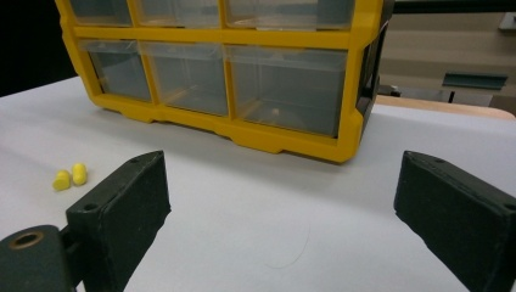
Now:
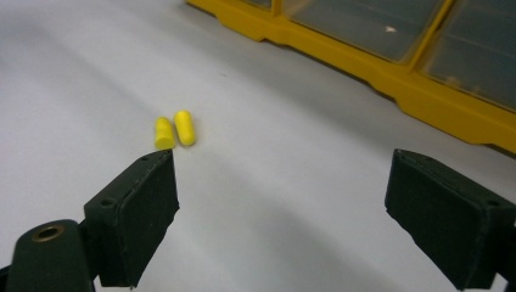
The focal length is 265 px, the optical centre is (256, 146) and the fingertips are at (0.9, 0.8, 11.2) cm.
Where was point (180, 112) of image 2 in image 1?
[77, 164]
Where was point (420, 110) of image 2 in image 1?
[244, 140]
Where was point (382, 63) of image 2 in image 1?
[218, 118]
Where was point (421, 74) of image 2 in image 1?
[239, 119]
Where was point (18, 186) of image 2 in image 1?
out of view
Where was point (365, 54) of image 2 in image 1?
[208, 115]
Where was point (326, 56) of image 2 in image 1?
[188, 122]
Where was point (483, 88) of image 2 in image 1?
[277, 121]
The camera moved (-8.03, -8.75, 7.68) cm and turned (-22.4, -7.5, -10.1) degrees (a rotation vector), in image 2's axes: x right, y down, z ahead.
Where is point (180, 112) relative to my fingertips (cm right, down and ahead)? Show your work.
Match in image 1: (77, 164)
Lens distortion: small
With the camera's turn undone = (77, 164) rotated by (22.4, 7.5, 10.1) degrees = (122, 31)
Parallax in y = 31 - 112 = -81 px
Pixels from centre = 31 - 146 = -115 px
Depth = (focal length * move down - pixels from centre * move ahead) / parallax = (265 * (-8.75) - (-115) * 7.68) / (-81) = (-2318.75 - (-883.2)) / (-81) = -1435.55 / (-81) = 17.7 cm
Right of the camera = (x - centre x) * depth / focal length = (180 - 256) * 17.7 / 265 = -5.1 cm
Down from the camera = (y - centre y) * depth / focal length = (112 - 146) * 17.7 / 265 = -2.3 cm
Offset = (right, down, depth) - fingertips = (-5.1, -2.3, 17.7) - (0.9, 0.8, 11.2) = (-6.0, -3.1, 6.5) cm
Would closing now pinch that exact spot? no
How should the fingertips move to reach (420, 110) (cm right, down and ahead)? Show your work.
Match in image 1: (244, 140)
Lens distortion: small
With the camera's turn undone = (244, 140) rotated by (22.4, 7.5, 10.1) degrees = (291, 31)
Parallax in x = 291 - 420 = -129 px
Pixels from centre = 291 - 256 = 35 px
Depth = (focal length * move right - pixels from centre * move ahead) / parallax = (265 * (-8.03) - 35 * 7.68) / (-129) = (-2127.95 - 268.8) / (-129) = -2396.75 / (-129) = 18.6 cm
Right of the camera = (x - centre x) * depth / focal length = (420 - 256) * 18.6 / 265 = 11.5 cm
Down from the camera = (y - centre y) * depth / focal length = (110 - 146) * 18.6 / 265 = -2.5 cm
Offset = (right, down, depth) - fingertips = (11.5, -2.5, 18.6) - (0.9, 0.8, 11.2) = (10.6, -3.3, 7.4) cm
Would closing now pinch that exact spot? no
